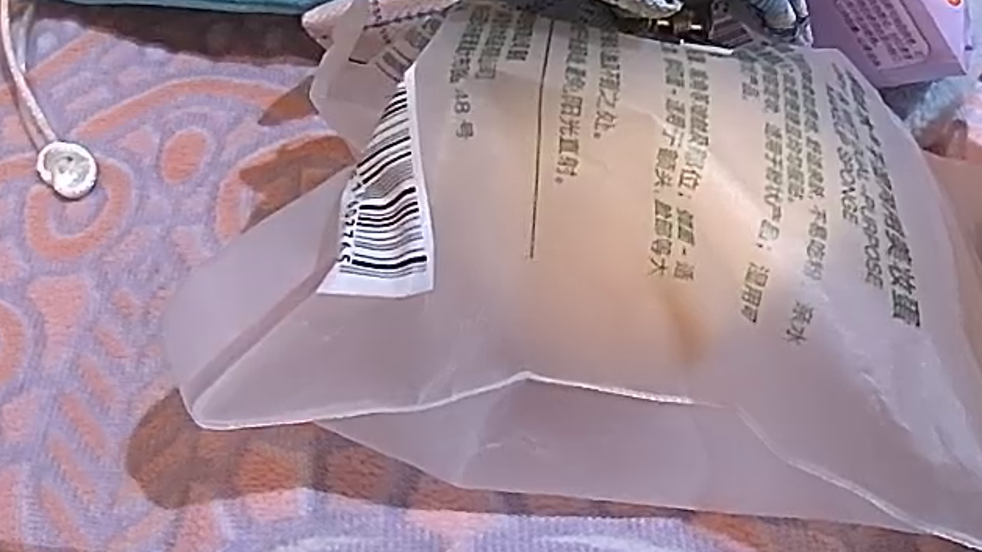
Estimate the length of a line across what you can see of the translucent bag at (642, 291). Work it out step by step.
Actual span ≈ 5.2 cm
Endpoints: (608, 500), (684, 45)
Apparent span = sqrt((684 - 608)^2 + (500 - 45)^2) = 461 px
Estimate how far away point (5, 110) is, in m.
0.159
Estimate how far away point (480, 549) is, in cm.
11.4
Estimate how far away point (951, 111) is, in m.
0.158
